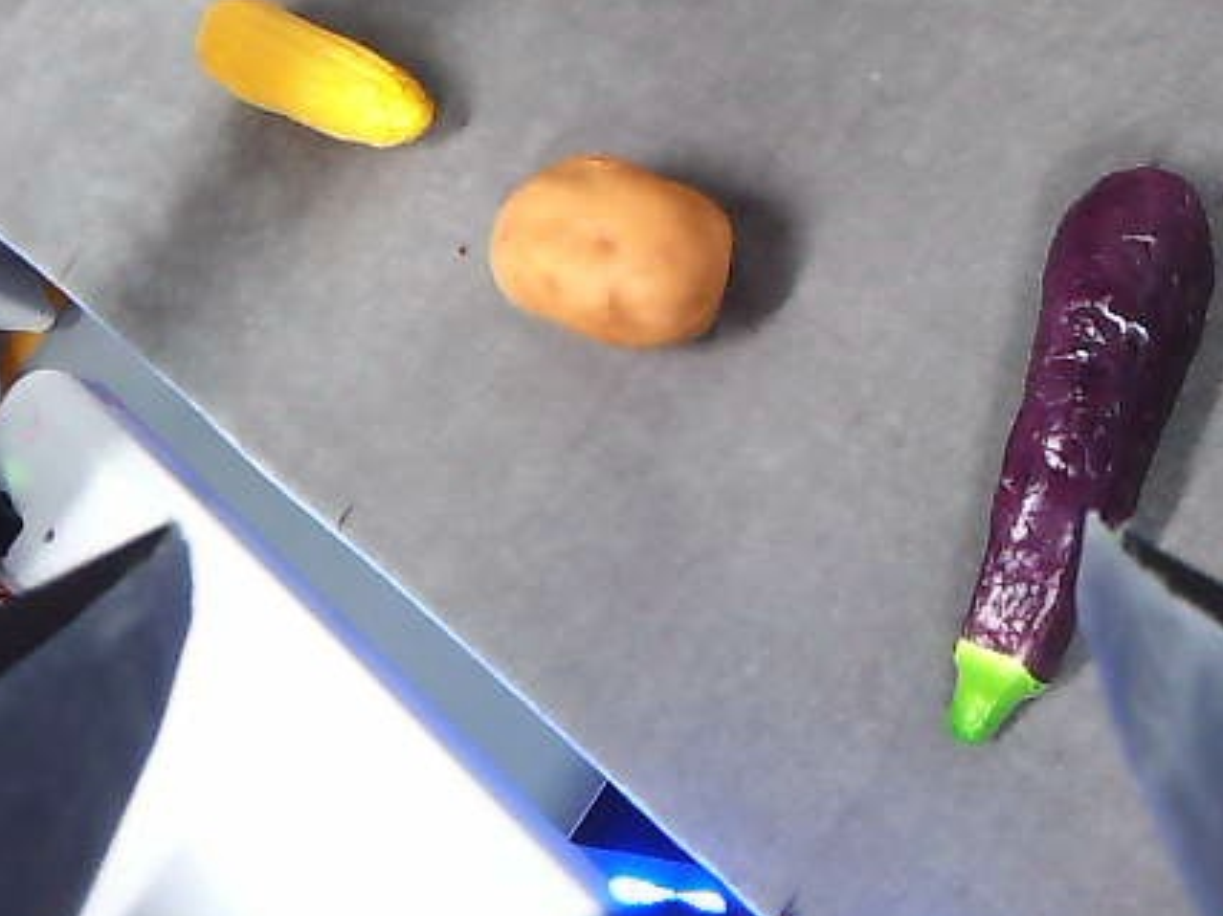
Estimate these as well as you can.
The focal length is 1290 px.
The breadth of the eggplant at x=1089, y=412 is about 3.7cm.
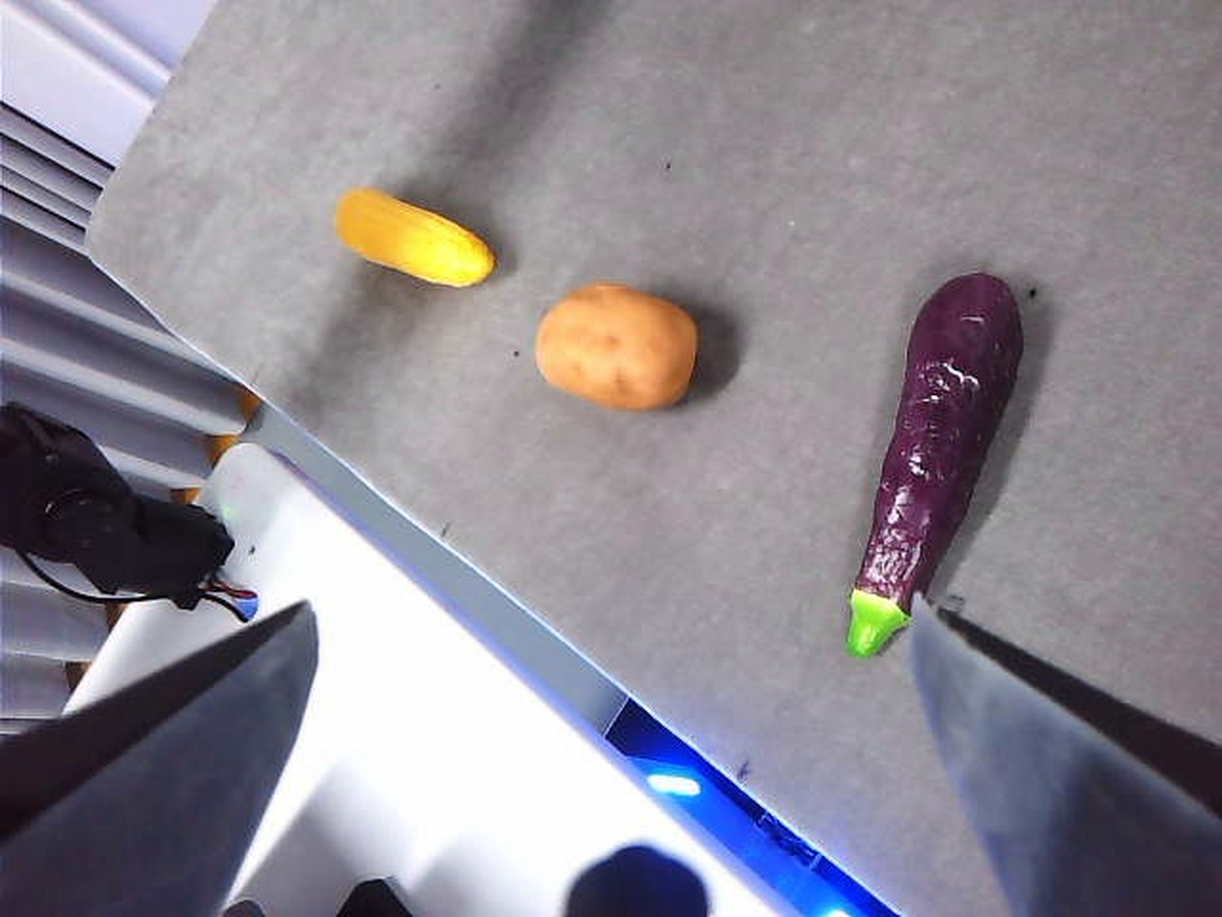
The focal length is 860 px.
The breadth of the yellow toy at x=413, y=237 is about 4.2cm.
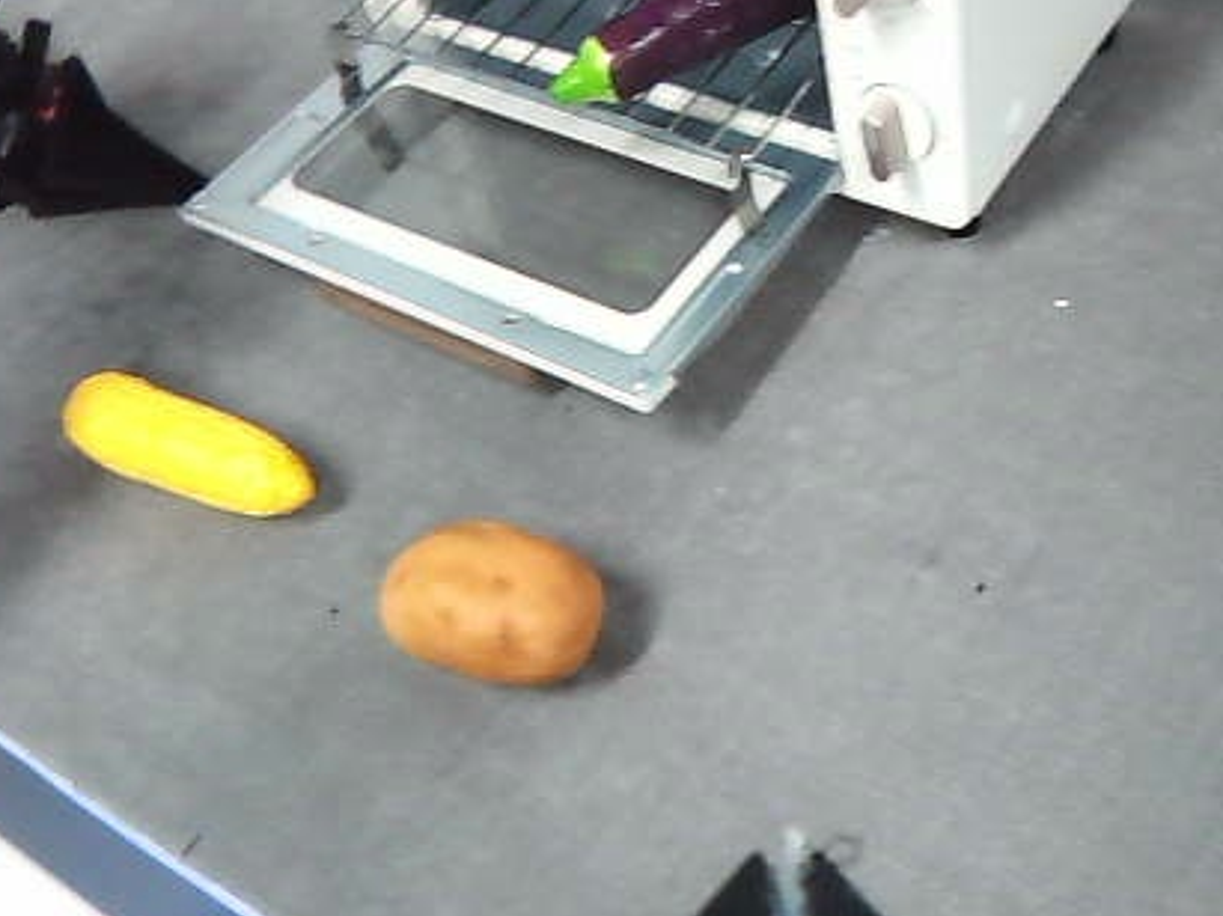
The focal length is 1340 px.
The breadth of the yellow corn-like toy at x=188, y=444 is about 4.3cm.
